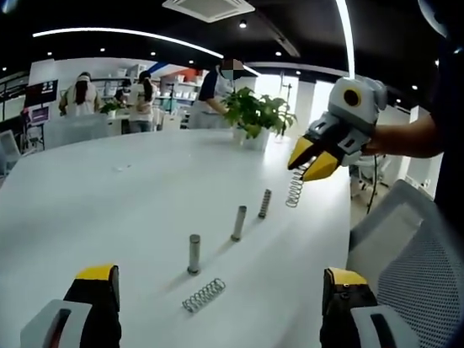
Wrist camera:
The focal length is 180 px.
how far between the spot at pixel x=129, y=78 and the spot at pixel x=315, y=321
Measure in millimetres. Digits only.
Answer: 5049
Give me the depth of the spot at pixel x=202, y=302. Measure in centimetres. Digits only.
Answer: 15.3
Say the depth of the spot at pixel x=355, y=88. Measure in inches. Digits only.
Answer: 6.9
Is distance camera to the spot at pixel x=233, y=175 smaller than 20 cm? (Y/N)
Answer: N
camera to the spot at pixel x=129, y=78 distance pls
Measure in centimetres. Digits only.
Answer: 350.2
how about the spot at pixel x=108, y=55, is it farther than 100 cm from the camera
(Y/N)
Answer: Y
